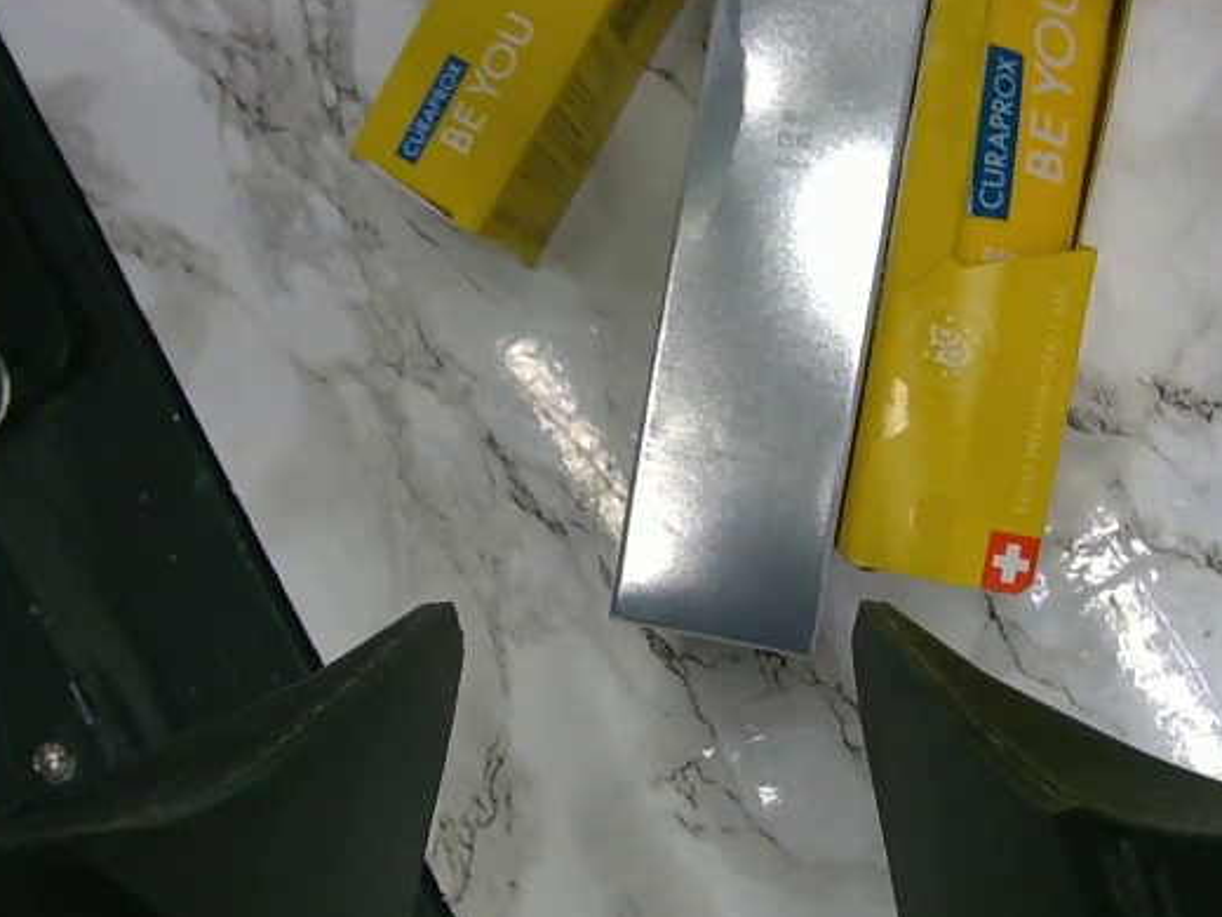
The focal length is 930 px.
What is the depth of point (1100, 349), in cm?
19.3
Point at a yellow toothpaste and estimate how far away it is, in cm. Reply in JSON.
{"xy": [990, 273], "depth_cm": 16.1}
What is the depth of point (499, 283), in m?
0.218
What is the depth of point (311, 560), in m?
0.229
